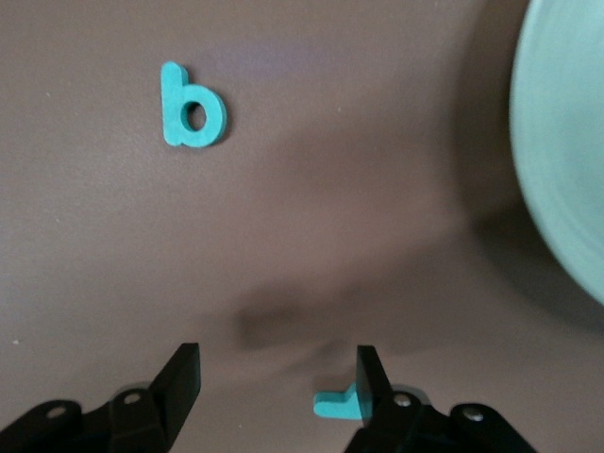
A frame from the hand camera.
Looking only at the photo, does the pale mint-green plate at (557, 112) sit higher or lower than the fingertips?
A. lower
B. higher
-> B. higher
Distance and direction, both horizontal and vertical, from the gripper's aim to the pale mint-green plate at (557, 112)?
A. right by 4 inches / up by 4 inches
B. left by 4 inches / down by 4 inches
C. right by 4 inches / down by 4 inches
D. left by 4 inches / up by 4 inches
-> A. right by 4 inches / up by 4 inches
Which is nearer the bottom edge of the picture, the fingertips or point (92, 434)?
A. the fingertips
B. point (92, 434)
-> B. point (92, 434)
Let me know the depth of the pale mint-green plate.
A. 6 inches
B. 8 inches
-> A. 6 inches
